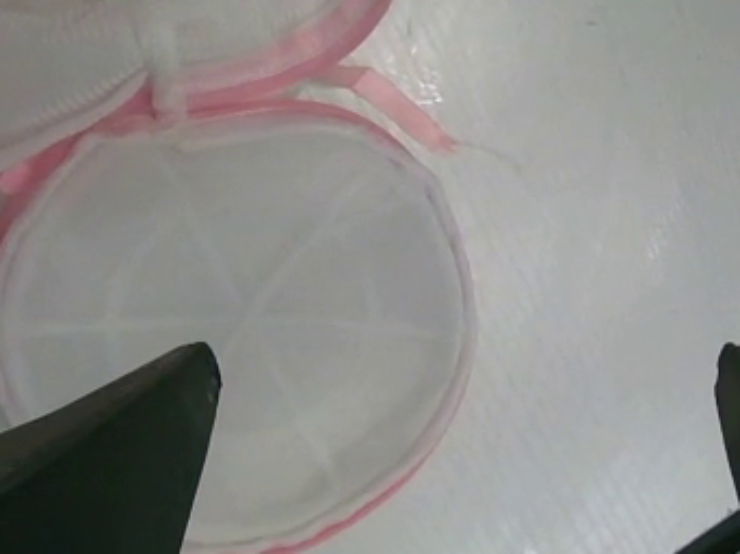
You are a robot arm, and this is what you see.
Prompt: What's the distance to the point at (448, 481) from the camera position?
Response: 33.1 centimeters

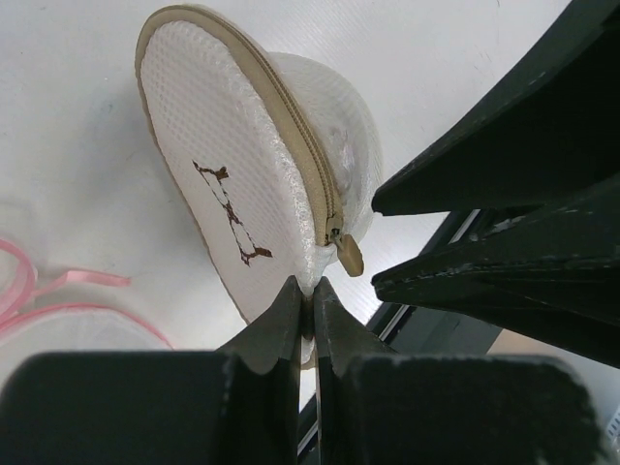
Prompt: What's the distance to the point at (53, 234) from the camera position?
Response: 27.1 centimeters

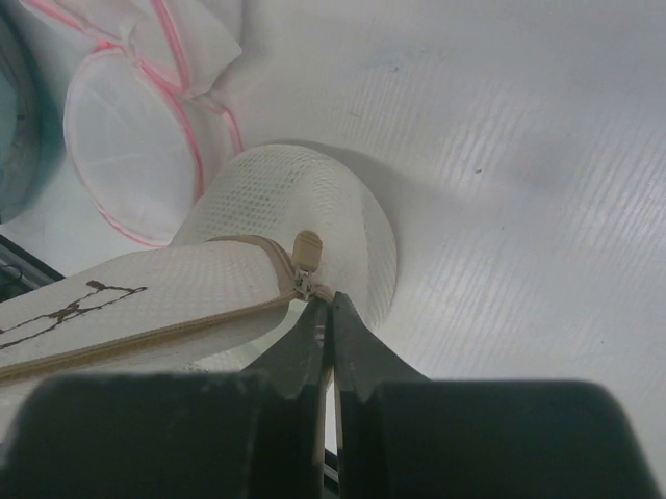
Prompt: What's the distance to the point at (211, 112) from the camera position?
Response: 30.1 centimeters

